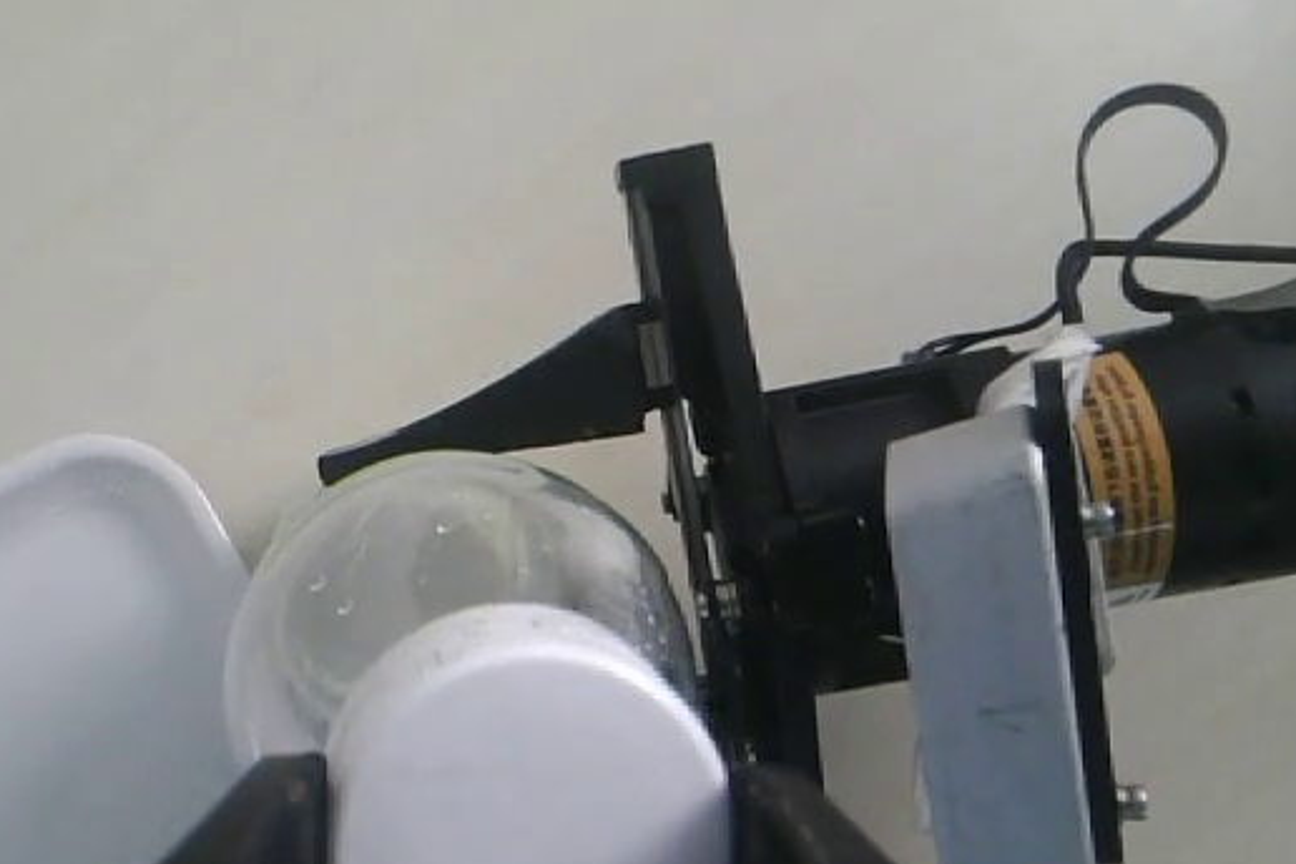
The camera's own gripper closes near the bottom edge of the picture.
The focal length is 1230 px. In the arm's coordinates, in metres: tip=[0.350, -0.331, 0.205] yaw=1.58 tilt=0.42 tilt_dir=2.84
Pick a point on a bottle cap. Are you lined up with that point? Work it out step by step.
Bottle cap: at (528, 830)
Going straight down, the gripper lands at: (424, 669)
Gap right in the picture ≈ -0.004 m
Gap up in the picture ≈ 0.006 m (as if seen from straight overhead; perspective puts the point's pixel below the landing spot)
Picture right, in the arm's axes = (cos(yaw), sin(yaw)) = (cos(1.58), sin(1.58)) = (-0.009, 1.000)
Picture up, in the arm's axes = (-sin(yaw), cos(yaw)) = (-1.000, -0.009)
Move = gap right × picture right + gap up × picture up = -0.004 × (-0.009, 1.000) + 0.006 × (-1.000, -0.009) = (-0.006, -0.004) m
New position = tip + move = (0.350, -0.331) + (-0.006, -0.004) = (0.344, -0.335) m
Distance to move = √((-0.006)² + (-0.004)²) = 0.007 m
Lined up (within 0.02 m)? 0.007 < 0.02, so yes
